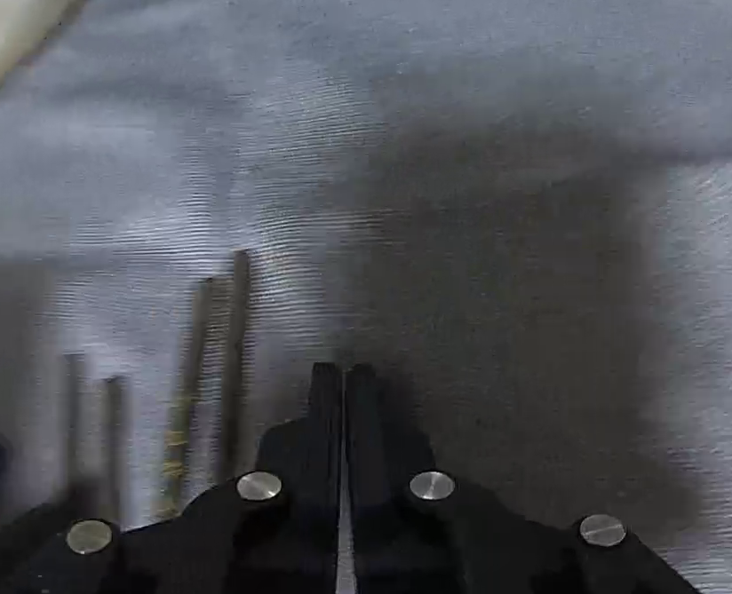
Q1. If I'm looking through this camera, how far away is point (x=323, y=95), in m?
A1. 0.159m.

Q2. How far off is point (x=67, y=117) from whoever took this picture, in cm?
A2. 19.4cm.

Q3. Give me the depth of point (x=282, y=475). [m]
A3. 0.088m.

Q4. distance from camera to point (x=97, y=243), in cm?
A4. 16.5cm.

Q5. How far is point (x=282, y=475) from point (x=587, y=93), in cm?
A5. 12.4cm.

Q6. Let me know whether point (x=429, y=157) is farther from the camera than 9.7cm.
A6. Yes.

